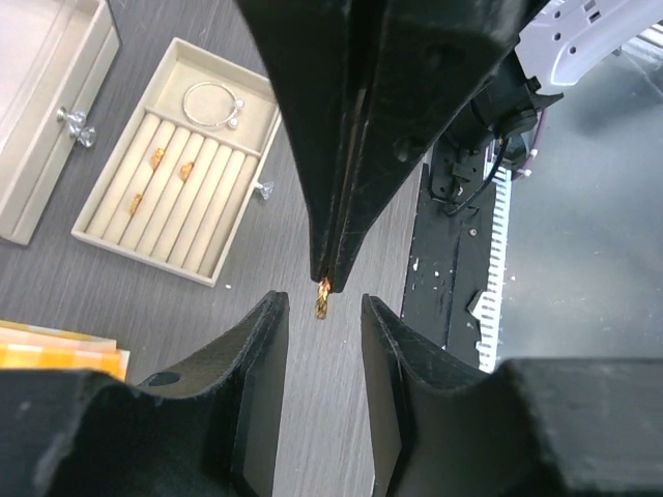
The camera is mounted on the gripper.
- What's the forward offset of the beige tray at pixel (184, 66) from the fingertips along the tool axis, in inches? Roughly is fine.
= 14
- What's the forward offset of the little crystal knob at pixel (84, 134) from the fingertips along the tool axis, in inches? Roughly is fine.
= 10
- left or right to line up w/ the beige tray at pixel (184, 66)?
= left
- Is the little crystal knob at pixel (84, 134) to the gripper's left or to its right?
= left
